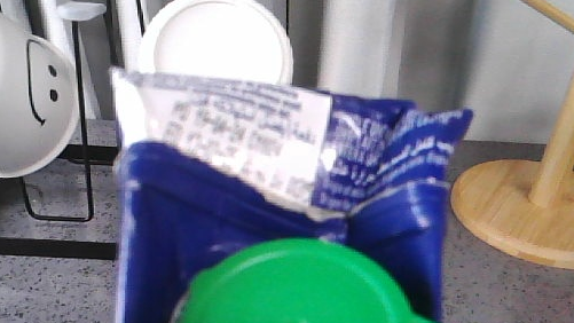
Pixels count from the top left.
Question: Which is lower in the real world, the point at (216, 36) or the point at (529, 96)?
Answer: The point at (529, 96).

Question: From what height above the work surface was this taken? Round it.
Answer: 0.25 meters.

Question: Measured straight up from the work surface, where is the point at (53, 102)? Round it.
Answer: 0.12 meters.

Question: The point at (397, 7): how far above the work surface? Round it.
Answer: 0.12 meters.

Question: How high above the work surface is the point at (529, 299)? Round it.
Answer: 0.00 meters.

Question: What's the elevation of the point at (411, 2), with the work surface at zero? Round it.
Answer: 0.13 meters.

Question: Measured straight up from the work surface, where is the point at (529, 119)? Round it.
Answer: 0.02 meters.

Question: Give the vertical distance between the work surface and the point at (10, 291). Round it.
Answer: 0.00 meters.

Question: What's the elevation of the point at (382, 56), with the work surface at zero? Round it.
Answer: 0.08 meters.

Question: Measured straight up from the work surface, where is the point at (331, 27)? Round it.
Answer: 0.11 meters.

